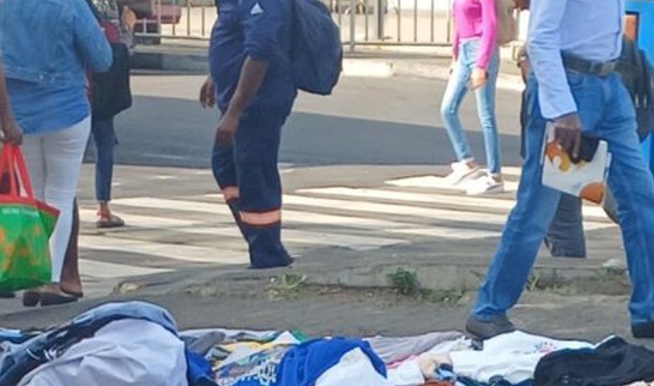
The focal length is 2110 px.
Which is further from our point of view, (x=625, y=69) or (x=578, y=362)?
(x=625, y=69)

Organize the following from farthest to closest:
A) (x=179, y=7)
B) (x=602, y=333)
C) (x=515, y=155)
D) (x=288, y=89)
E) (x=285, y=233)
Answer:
(x=179, y=7) → (x=515, y=155) → (x=285, y=233) → (x=288, y=89) → (x=602, y=333)

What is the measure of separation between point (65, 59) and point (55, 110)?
0.24m

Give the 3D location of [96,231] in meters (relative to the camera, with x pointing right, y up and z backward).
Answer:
(-1.49, -0.25, -13.57)

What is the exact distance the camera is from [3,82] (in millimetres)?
9513

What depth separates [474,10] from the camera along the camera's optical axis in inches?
611

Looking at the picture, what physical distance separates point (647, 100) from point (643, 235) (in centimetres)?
164

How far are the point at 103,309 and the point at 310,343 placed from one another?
0.76 meters

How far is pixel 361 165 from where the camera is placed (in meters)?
17.4

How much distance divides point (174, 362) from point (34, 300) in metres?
3.25

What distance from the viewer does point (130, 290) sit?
10.5 meters

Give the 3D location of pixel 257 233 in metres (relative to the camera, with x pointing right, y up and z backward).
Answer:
(-0.35, -0.20, -10.57)

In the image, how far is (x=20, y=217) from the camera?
942cm

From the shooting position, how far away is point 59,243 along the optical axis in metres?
10.1

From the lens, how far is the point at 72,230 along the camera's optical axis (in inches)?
404

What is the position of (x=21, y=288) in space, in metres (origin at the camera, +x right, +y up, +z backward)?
(-1.39, -0.43, -9.52)

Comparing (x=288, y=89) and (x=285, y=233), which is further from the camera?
(x=285, y=233)

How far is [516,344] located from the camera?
25.8 feet

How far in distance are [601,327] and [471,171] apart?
7.14m

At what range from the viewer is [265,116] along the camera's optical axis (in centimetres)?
1035

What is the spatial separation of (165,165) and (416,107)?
5.42 m

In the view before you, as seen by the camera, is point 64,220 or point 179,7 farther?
point 179,7

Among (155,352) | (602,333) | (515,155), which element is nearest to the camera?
(155,352)
